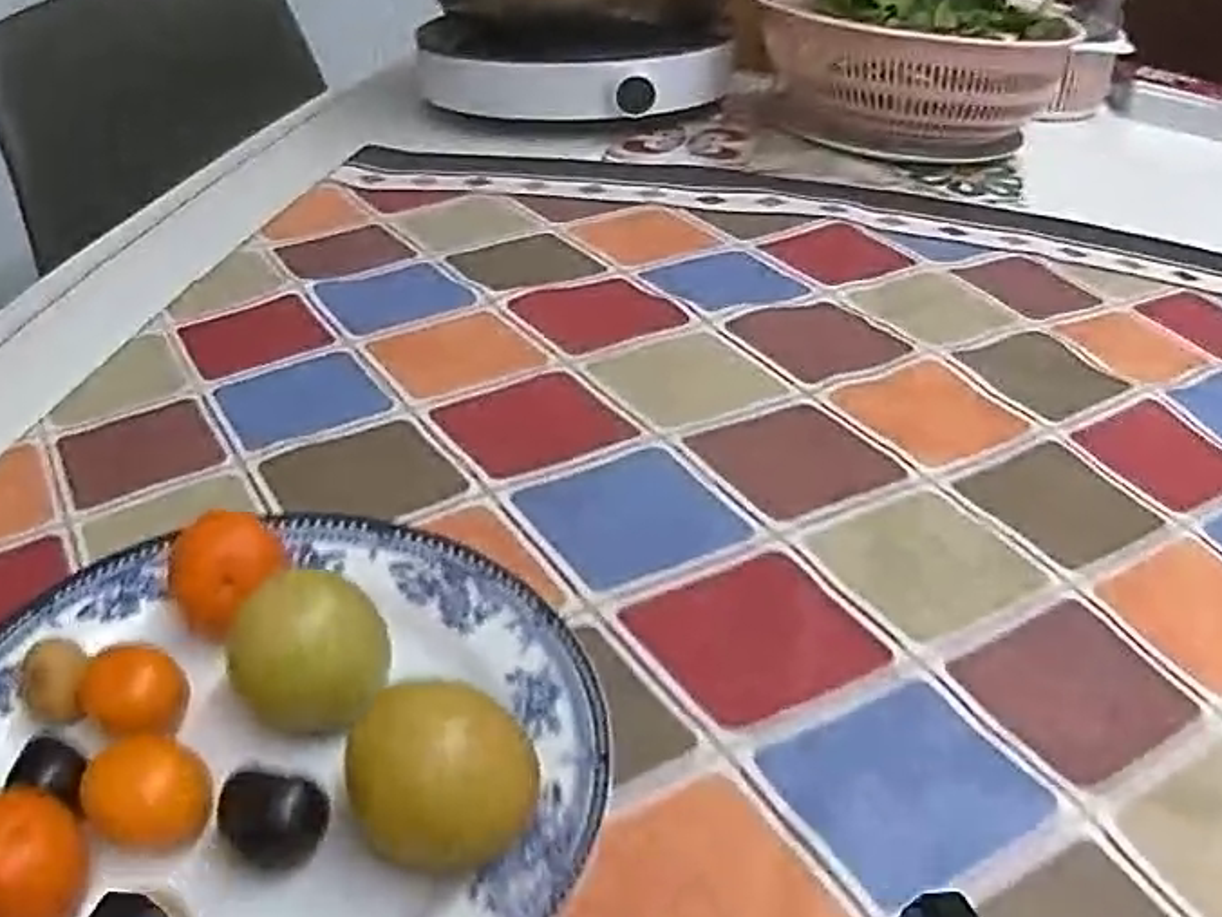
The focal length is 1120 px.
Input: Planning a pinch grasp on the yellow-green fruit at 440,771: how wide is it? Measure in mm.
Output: Looks like 48 mm.
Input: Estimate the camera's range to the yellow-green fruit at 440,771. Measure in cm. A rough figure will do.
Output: Looks like 27 cm.
